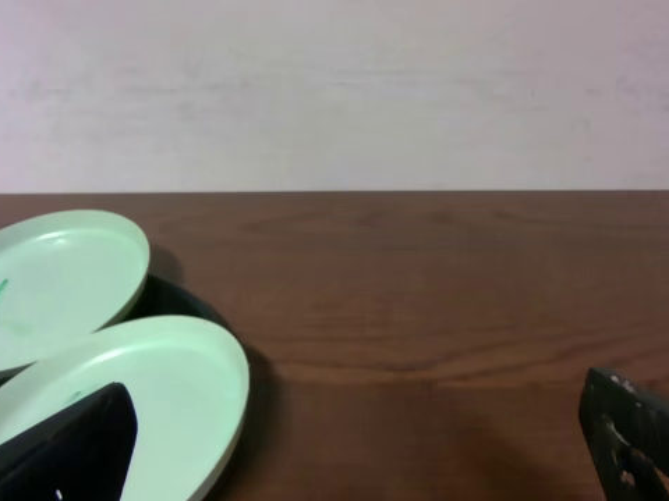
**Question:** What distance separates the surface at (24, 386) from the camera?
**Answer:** 301 mm

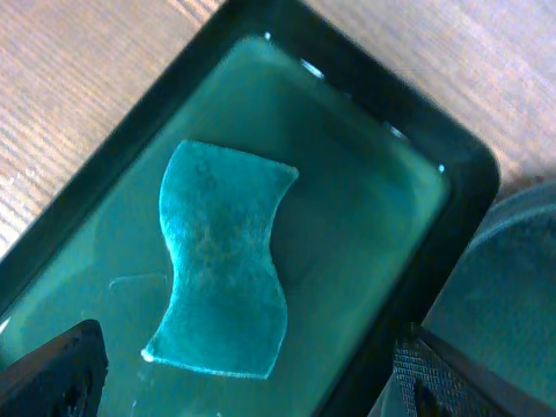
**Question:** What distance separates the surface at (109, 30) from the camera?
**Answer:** 226 mm

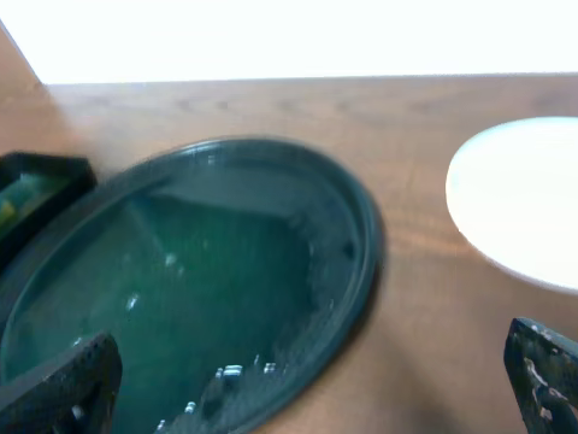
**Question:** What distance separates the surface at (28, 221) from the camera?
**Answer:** 412 mm

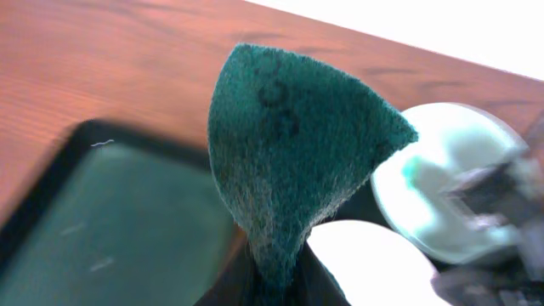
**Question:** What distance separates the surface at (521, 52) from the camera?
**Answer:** 458 mm

